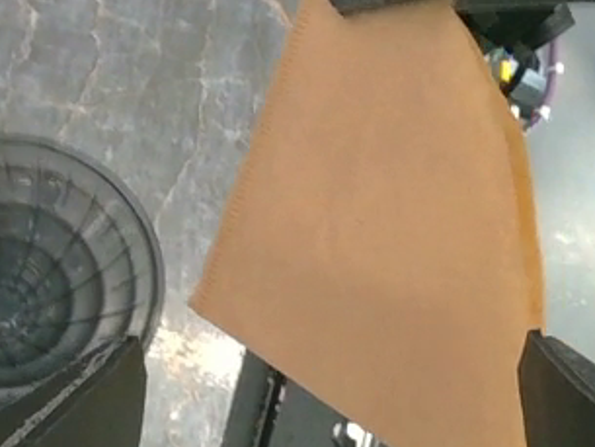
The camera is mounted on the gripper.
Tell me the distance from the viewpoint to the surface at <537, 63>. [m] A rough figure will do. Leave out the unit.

0.65

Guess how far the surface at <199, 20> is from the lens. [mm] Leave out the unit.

552

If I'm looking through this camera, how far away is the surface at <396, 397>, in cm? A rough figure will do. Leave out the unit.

19

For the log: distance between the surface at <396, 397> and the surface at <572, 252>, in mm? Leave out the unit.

469

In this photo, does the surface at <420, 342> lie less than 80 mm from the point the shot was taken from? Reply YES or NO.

NO.

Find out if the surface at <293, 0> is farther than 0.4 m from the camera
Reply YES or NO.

YES.

